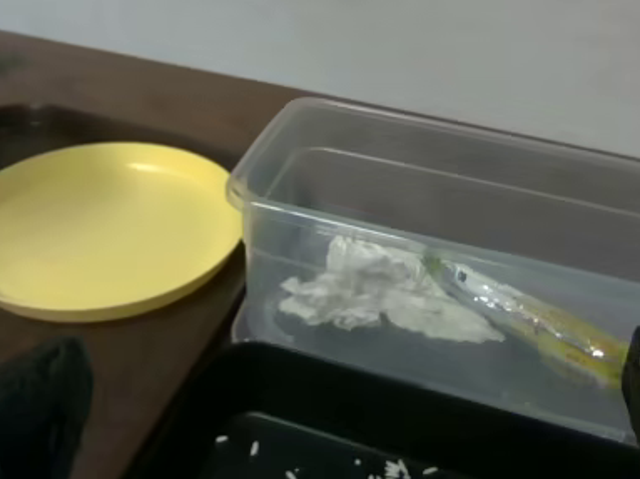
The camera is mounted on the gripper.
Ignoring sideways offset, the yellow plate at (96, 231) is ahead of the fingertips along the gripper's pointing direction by 245mm.
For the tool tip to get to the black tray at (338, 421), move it 4mm to the left, 140mm down and 114mm forward.
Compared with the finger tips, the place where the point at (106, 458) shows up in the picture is lower.
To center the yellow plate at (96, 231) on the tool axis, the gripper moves 171mm to the left and 113mm down.
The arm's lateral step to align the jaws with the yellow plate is 171mm to the left.
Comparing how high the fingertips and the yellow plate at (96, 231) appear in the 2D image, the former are lower.
